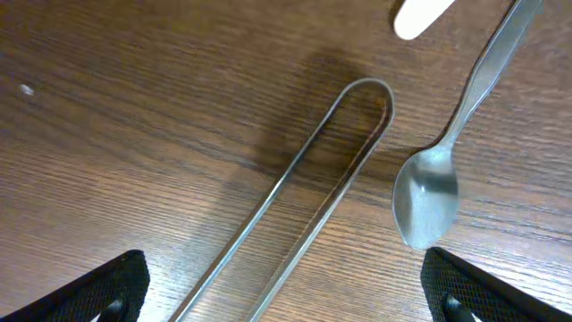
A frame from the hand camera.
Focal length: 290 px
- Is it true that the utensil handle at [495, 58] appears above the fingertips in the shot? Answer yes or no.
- Yes.
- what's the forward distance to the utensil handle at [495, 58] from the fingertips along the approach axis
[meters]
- Approx. 0.05 meters.
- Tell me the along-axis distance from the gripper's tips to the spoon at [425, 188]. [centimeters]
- Approx. 4 centimeters.
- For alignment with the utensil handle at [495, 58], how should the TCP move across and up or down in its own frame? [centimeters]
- Right: 8 centimeters and up: 6 centimeters.
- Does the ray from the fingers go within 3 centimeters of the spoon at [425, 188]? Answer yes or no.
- No.
